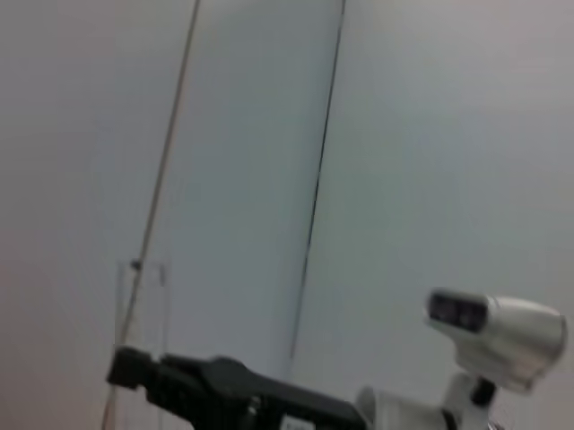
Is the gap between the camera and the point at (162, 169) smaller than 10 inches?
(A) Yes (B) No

(B)

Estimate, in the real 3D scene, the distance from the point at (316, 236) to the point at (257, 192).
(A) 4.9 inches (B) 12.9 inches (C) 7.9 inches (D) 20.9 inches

(C)

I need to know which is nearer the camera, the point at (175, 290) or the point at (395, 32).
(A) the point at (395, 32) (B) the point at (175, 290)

(B)

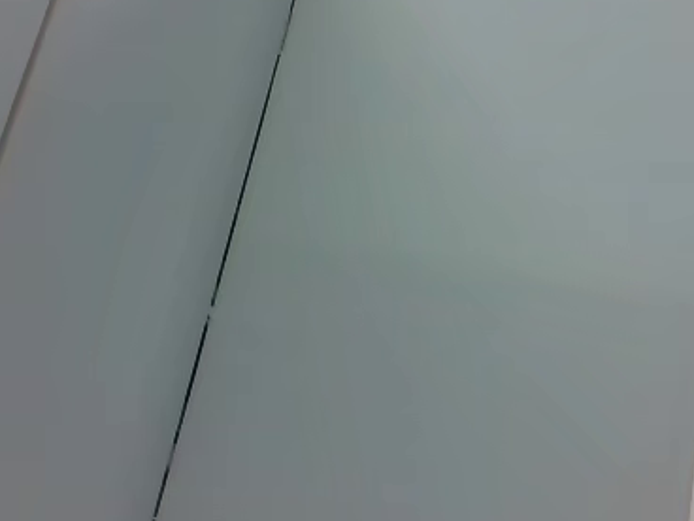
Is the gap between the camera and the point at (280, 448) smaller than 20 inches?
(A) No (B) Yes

(A)

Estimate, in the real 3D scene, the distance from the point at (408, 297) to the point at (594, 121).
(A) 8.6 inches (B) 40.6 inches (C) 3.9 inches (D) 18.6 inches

(A)

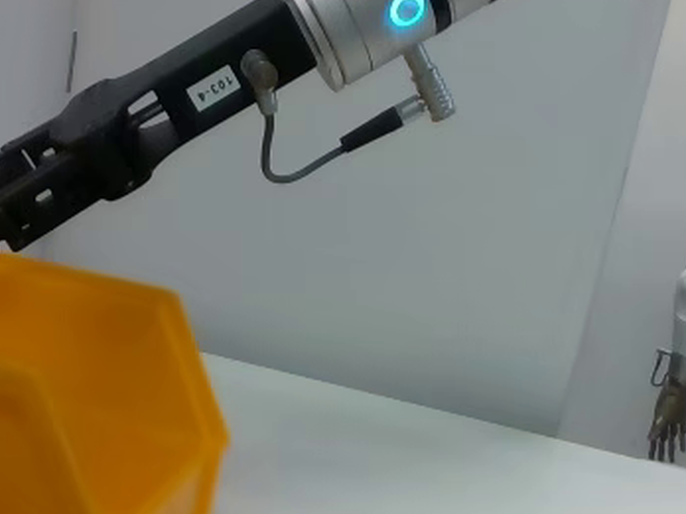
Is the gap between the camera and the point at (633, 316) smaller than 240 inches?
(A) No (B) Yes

(B)

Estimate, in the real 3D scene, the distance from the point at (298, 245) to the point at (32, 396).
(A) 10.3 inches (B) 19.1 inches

(B)

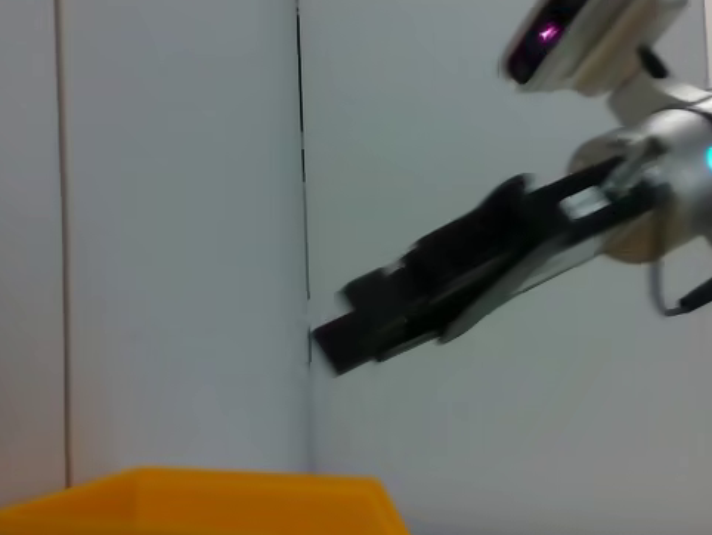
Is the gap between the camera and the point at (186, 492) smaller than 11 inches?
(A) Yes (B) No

(B)

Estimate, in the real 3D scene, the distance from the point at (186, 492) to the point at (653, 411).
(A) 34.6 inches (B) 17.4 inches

(B)

